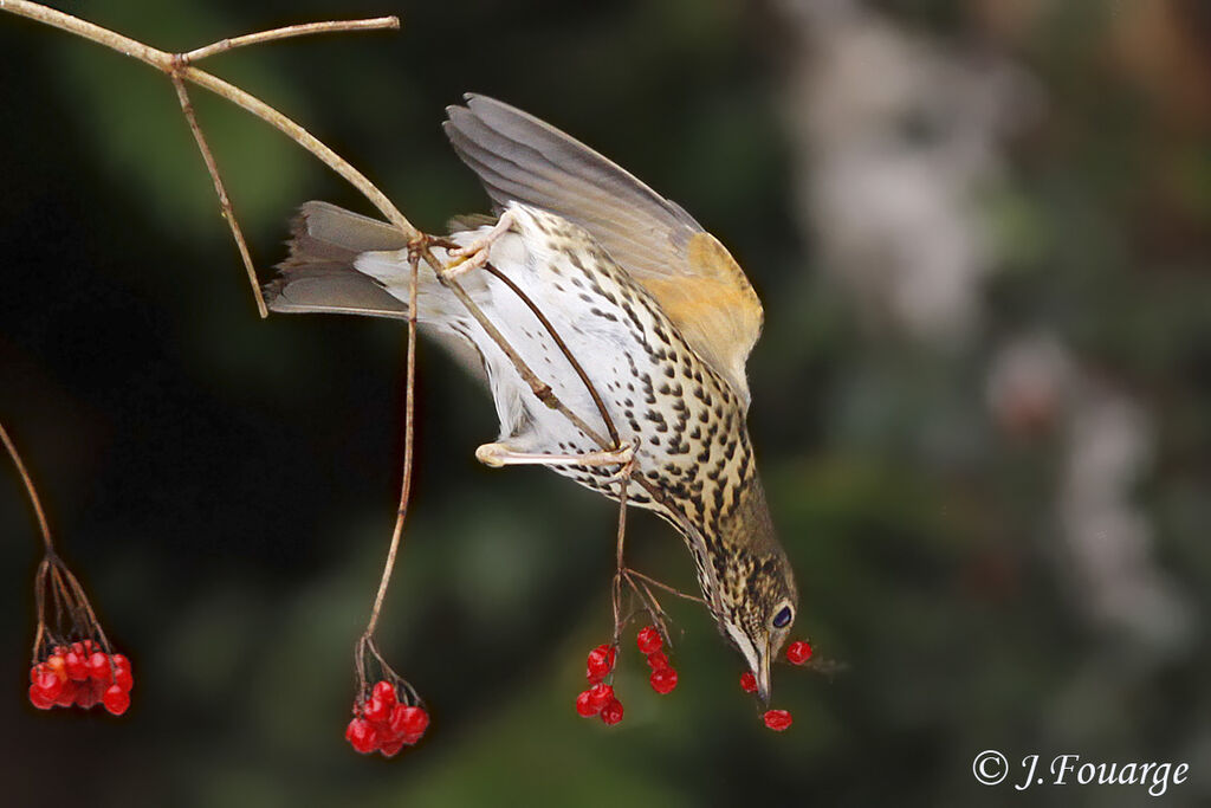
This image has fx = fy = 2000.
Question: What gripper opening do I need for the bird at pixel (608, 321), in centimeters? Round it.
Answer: 10 centimeters

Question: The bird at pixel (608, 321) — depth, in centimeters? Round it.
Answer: 62 centimeters

